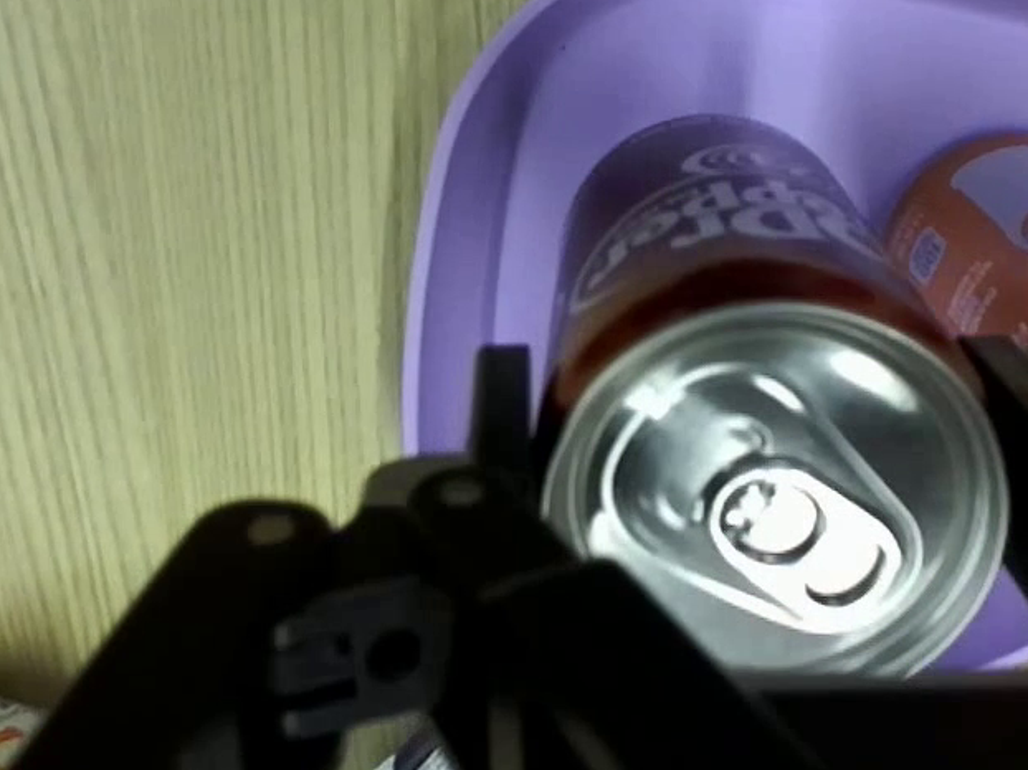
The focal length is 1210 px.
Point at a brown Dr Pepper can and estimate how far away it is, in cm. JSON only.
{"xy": [772, 463], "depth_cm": 13.8}
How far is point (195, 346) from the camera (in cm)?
30.5
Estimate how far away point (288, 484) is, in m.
0.321
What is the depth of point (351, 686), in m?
0.114
